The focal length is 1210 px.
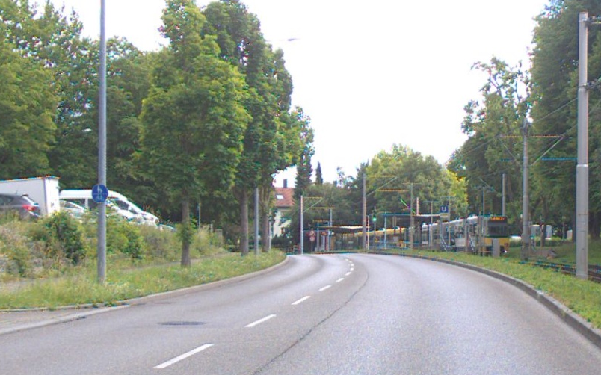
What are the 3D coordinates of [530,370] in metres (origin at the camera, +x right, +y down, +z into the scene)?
(2.56, 1.95, 13.27)

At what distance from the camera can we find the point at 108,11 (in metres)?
27.7

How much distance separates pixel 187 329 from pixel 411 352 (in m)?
5.19

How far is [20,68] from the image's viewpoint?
72728 mm

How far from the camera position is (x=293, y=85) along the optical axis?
6555 centimetres

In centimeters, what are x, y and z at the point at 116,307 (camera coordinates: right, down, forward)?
(-369, 231, 2473)

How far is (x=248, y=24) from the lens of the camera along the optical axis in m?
51.1

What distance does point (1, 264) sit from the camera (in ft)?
106

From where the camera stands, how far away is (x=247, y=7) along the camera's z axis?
168ft

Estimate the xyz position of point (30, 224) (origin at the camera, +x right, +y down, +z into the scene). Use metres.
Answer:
(-8.19, 1.08, 37.49)

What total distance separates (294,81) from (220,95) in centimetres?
3022

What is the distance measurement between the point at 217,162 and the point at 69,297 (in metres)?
12.9

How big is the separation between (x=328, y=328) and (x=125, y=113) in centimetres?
6322

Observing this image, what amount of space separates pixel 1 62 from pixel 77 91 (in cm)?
763

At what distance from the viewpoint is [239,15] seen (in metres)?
50.9

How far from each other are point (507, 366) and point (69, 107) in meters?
70.0

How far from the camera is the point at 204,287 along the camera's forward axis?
1297 inches

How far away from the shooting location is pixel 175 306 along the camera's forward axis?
25950 millimetres
